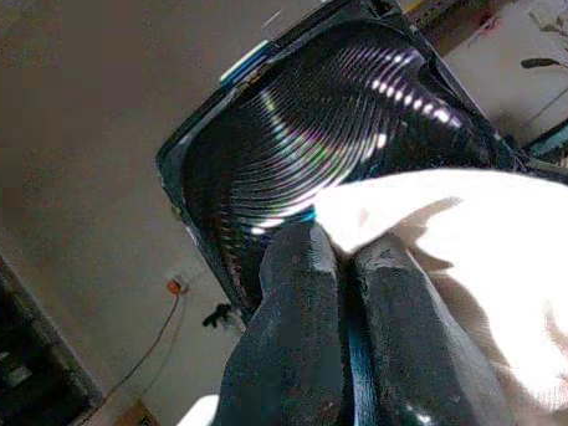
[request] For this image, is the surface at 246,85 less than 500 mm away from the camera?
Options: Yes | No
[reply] No
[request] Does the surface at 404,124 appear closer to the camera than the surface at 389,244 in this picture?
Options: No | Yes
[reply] No
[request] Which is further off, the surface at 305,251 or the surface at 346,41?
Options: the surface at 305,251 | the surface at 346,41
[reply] the surface at 346,41
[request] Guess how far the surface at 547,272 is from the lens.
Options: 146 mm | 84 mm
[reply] 84 mm
